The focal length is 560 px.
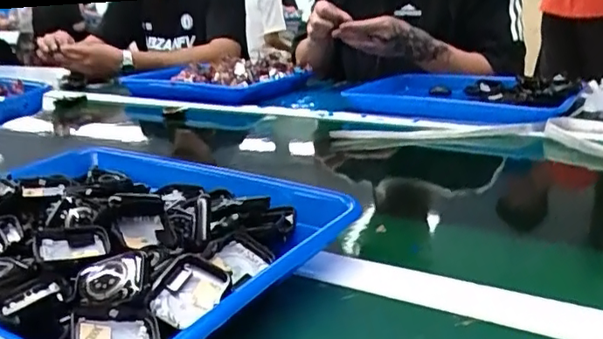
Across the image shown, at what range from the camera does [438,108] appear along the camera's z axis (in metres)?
0.839

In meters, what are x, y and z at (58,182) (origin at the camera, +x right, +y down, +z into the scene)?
(-0.207, 0.011, 0.480)

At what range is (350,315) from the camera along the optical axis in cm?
34.9

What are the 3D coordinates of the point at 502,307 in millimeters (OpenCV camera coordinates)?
(128, 88, 360)

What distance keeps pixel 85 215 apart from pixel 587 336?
34.3 cm

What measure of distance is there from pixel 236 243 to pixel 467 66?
0.919 metres

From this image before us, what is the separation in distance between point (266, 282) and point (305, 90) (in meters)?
1.065

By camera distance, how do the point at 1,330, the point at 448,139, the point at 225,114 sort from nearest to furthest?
the point at 1,330 < the point at 448,139 < the point at 225,114

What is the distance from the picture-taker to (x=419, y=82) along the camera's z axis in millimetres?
1075

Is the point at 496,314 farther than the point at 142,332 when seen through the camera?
Yes

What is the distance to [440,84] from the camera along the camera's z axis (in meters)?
1.033

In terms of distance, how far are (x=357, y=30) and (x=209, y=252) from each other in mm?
693

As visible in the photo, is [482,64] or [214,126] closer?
[482,64]

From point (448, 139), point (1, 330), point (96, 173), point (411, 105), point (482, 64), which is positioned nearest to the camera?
point (1, 330)

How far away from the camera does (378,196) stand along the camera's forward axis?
171.3 cm

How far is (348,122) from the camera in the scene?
99.7 cm

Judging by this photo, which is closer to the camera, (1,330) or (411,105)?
(1,330)

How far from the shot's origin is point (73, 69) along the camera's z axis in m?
2.482

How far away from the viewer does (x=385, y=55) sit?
3.646 ft

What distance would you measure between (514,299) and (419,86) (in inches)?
30.49

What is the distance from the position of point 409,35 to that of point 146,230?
2.646 feet

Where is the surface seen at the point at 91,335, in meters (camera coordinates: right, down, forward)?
(-0.105, 0.082, 0.281)

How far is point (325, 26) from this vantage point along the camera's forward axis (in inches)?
45.49
